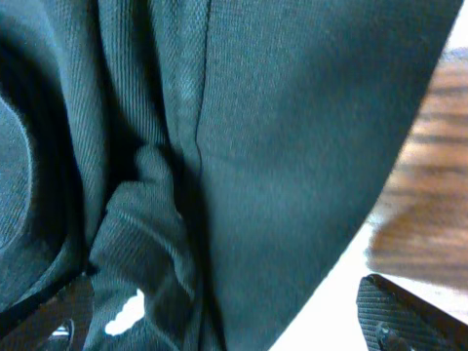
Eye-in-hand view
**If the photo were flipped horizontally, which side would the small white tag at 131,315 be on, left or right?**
Right.

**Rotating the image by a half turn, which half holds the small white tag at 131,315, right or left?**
Right.

